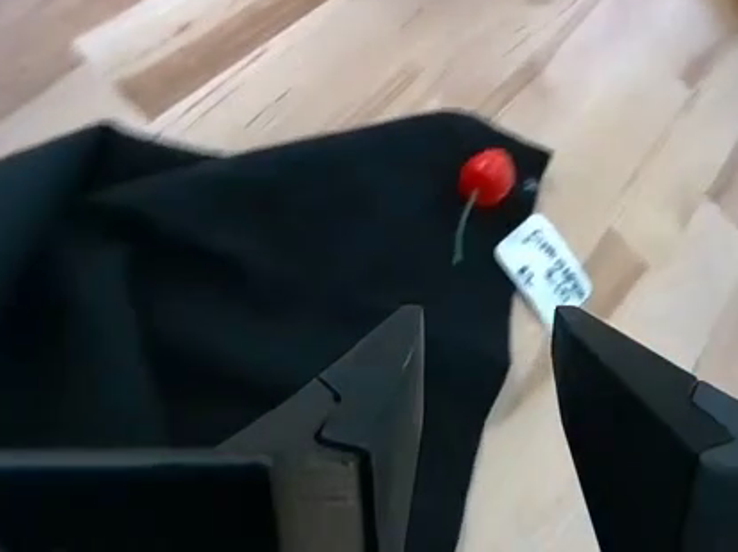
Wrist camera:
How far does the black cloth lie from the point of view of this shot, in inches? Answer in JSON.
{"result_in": 7.4}
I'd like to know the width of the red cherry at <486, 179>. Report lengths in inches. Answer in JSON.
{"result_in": 1.0}
